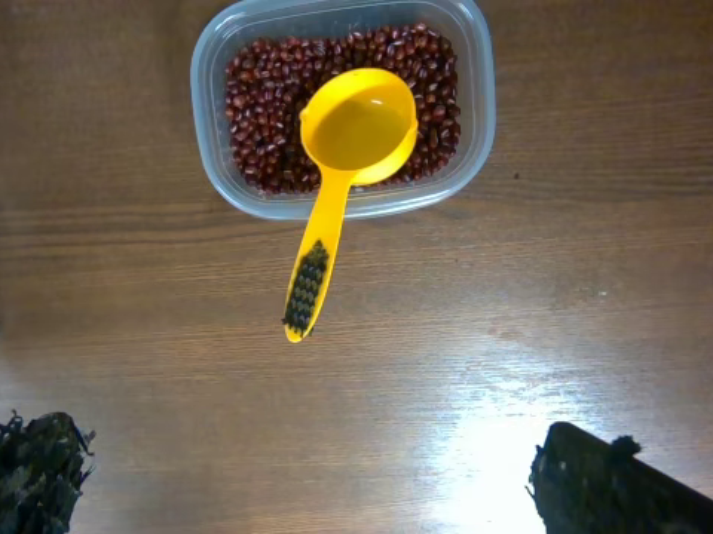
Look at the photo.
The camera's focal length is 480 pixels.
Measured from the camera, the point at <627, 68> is 13.2 in away.
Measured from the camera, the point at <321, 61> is 11.1 in away.
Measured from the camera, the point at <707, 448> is 15.2 in away.
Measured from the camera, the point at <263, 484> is 14.8 in away.
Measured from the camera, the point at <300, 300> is 9.9 in away.
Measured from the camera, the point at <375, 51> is 11.1 in away.
